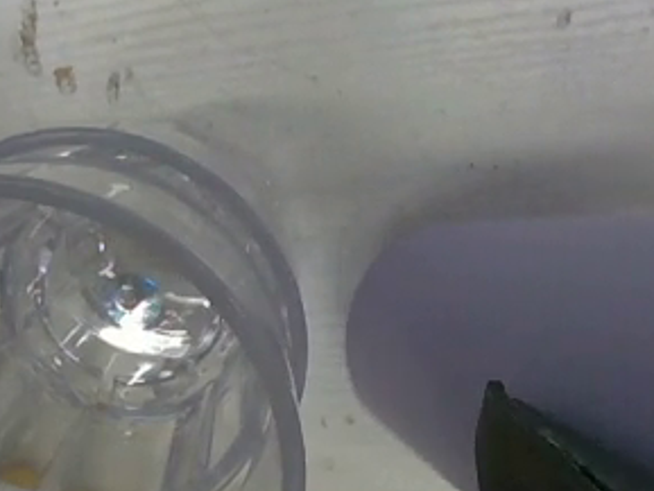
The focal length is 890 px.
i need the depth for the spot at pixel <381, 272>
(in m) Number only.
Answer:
0.24
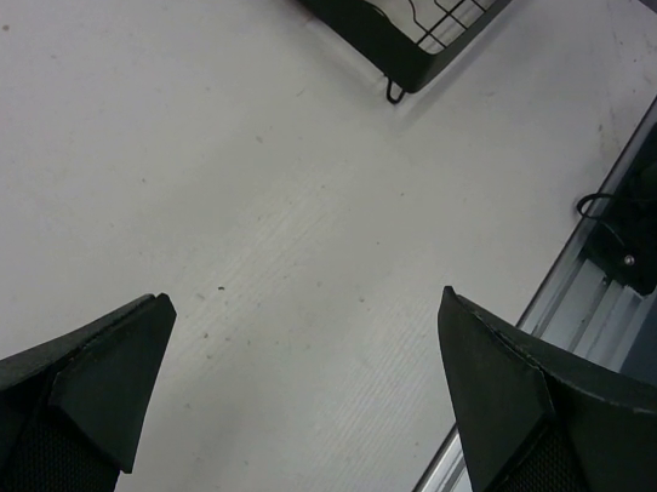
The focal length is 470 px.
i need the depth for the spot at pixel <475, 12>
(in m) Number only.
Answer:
0.50
